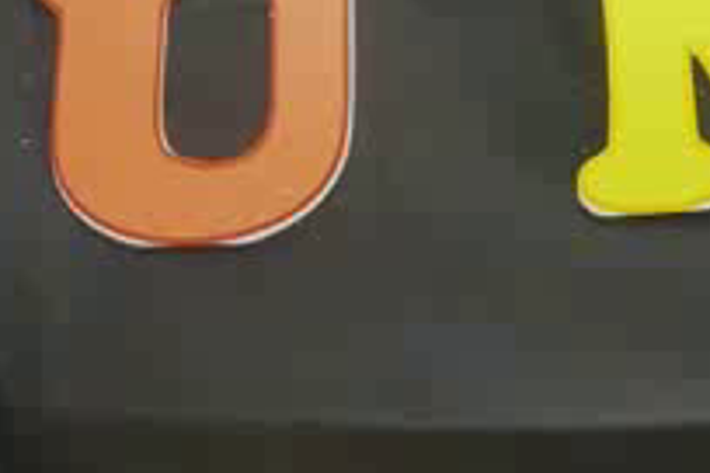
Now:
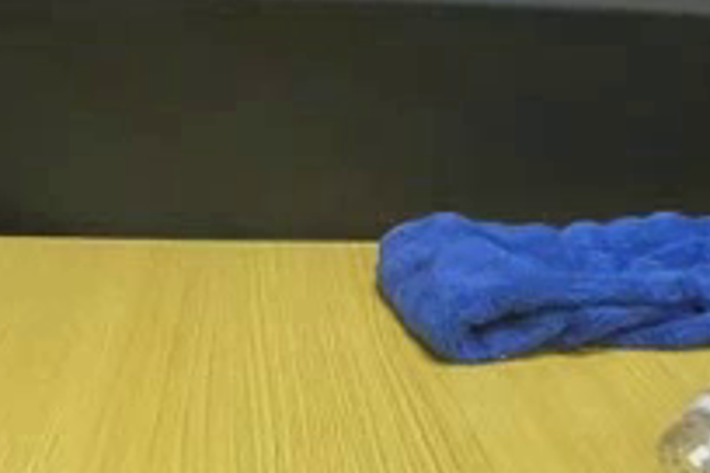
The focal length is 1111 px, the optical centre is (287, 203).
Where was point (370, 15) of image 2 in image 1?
[476, 435]
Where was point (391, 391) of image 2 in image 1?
out of view
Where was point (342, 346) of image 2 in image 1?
out of view
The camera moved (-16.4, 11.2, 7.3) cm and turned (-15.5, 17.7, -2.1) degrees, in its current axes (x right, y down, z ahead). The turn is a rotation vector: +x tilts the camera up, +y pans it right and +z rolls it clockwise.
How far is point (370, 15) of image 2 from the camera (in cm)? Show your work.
Match in image 1: (476, 435)
Lens distortion: too large to triangulate
Depth ≈ 70.3 cm
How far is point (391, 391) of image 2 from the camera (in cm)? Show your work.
Match in image 1: out of view, so can't triangulate
Depth ≈ 49.1 cm
